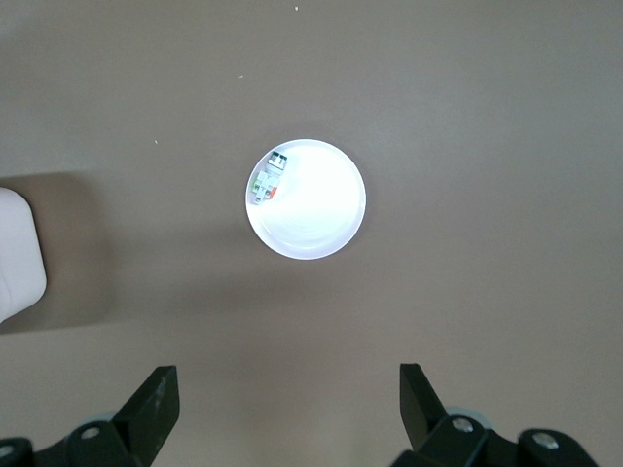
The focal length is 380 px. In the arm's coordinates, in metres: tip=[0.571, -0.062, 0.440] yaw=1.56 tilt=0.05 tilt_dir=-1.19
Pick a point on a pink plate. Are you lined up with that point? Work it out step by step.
Pink plate: pixel (321, 223)
Spot straight below the gripper: (316, 235)
Error right in the image ≈ 0.008 m
Error up in the image ≈ 0.020 m
Image right, in the arm's axes = (cos(yaw), sin(yaw)) = (cos(1.56), sin(1.56)) = (0.011, 1.000)
Image up, in the arm's axes = (-sin(yaw), cos(yaw)) = (-1.000, 0.011)
Move = error right · image right + error up · image up = 0.008 · (0.011, 1.000) + 0.020 · (-1.000, 0.011) = (-0.020, 0.008) m
New position = tip + move = (0.571, -0.062) + (-0.020, 0.008) = (0.551, -0.054) m
Distance to move = √((-0.020)² + 0.008²) = 0.022 m
Lined up (within 0.02 m)? 0.022 ≥ 0.02, so no
